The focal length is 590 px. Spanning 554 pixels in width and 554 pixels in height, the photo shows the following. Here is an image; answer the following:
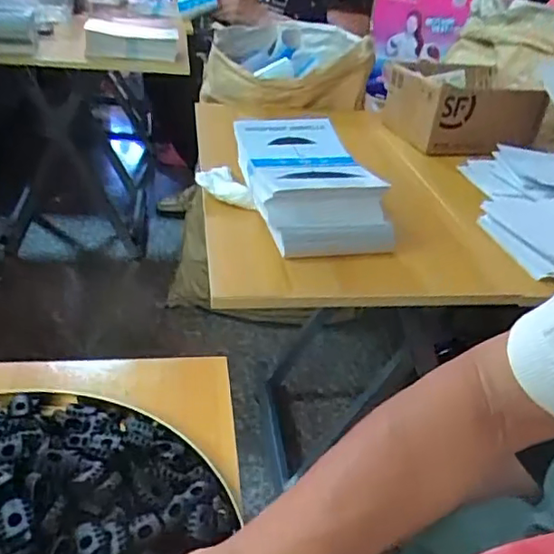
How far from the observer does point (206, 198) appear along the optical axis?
2.164 ft

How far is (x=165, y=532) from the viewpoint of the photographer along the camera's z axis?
32.7cm

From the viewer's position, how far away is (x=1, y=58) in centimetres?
112.9

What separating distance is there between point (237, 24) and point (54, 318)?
0.77 metres

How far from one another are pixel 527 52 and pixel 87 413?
105.1cm

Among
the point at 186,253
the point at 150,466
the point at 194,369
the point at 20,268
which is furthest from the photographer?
the point at 20,268

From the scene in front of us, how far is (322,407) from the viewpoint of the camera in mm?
1227

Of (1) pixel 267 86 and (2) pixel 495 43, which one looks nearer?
(1) pixel 267 86

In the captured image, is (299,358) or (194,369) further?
(299,358)

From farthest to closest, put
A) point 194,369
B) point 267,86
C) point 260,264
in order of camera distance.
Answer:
point 267,86
point 260,264
point 194,369

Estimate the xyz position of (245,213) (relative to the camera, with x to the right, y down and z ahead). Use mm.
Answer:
(-36, -75, 687)

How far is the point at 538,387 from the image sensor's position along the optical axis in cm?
30.5

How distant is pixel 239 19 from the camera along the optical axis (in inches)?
48.19

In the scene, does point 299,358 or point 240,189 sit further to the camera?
point 299,358

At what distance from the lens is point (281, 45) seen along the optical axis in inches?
46.29

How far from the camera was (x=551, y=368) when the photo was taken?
11.63 inches

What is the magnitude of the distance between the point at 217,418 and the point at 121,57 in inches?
38.45

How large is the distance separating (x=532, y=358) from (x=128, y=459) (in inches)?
9.60

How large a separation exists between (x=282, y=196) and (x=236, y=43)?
0.70m

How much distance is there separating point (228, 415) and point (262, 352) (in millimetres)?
835

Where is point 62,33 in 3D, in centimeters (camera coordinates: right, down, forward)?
(-46.7, -53.1, 129.1)

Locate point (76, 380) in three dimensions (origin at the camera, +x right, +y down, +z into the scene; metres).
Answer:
(-0.157, 0.081, 0.464)

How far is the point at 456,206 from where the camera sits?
912 millimetres
